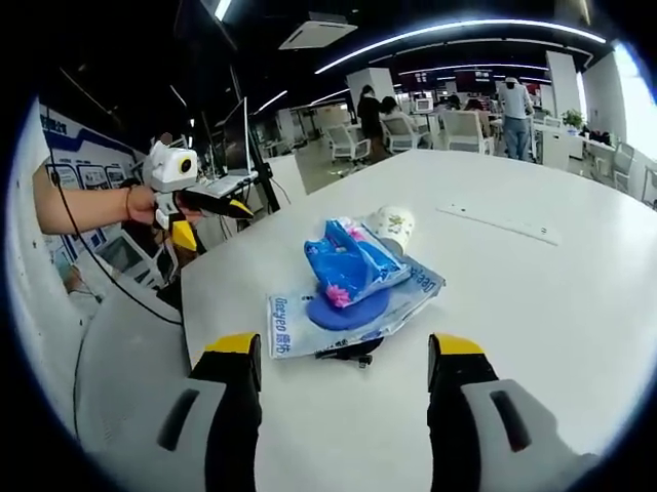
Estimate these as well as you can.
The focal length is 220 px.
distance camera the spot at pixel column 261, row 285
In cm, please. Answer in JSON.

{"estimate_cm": 37.8}

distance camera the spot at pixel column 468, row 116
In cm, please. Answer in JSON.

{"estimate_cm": 171.7}

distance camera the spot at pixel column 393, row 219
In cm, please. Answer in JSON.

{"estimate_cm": 34.4}

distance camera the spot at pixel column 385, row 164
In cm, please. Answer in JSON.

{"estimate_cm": 87.6}

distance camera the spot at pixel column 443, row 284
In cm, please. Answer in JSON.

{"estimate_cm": 22.5}

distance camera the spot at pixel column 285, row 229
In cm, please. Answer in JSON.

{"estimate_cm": 56.1}

